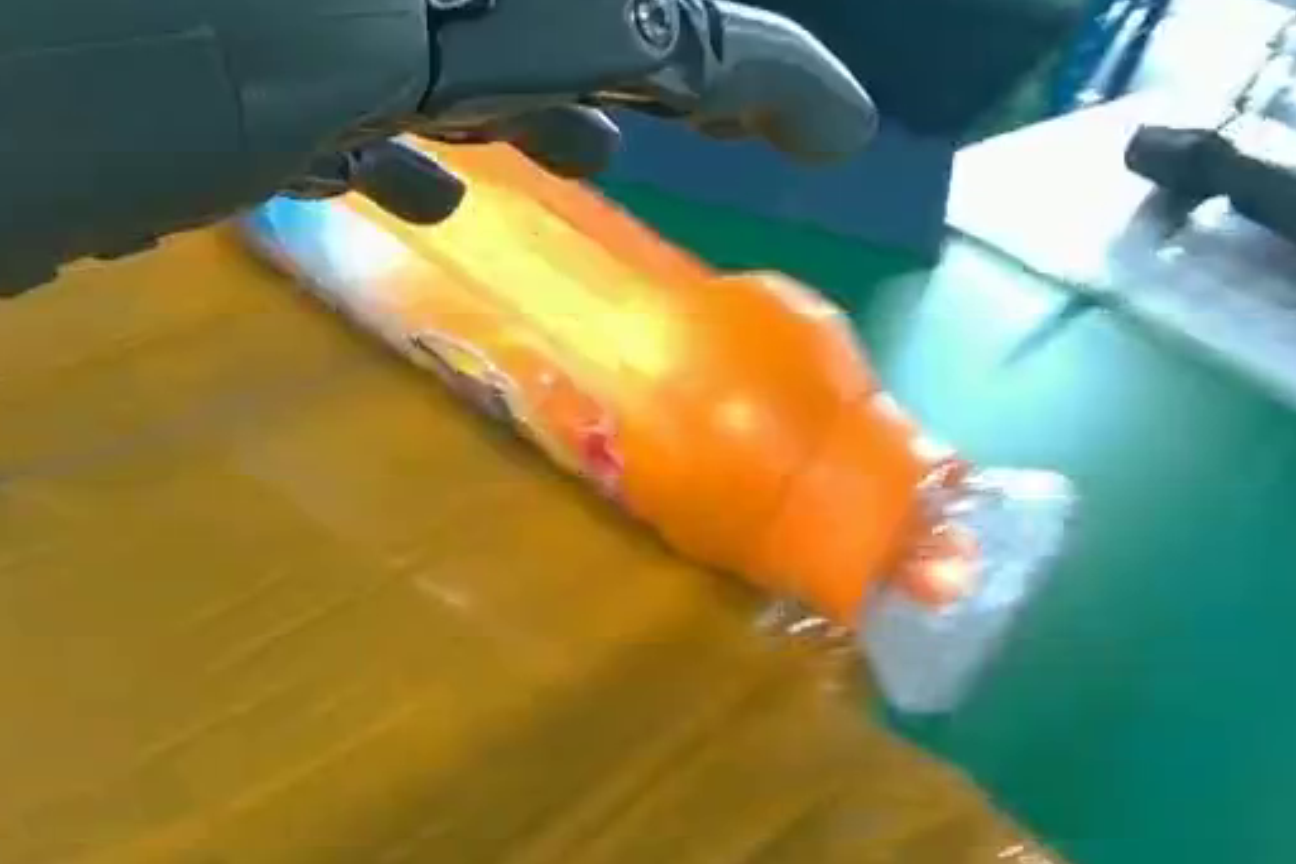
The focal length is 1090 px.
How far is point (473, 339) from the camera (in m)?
0.284
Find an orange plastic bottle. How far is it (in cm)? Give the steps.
Location: (675, 370)
Endpoints: (586, 479), (733, 273)
Size in the image = √((733 − 586)² + (479 − 273)²) = 253 px
True size ≈ 6.3 cm
Depth = focal length × true size ÷ size in the image = 1090 × 6.3 ÷ 253 = 27.1 cm
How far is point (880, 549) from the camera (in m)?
0.238
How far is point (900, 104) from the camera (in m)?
0.484
